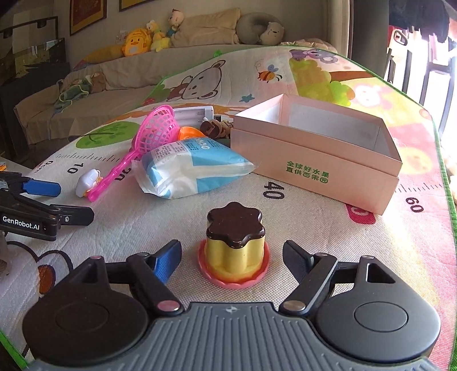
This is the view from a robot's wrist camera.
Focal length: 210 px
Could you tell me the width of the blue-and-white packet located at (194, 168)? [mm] 59 millimetres
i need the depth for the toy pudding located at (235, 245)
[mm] 112 millimetres
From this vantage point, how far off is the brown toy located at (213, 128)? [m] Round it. 0.29 metres
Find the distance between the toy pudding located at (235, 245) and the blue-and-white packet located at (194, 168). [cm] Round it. 12 centimetres
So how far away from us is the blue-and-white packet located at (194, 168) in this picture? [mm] 210 millimetres
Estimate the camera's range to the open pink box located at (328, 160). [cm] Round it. 20 centimetres
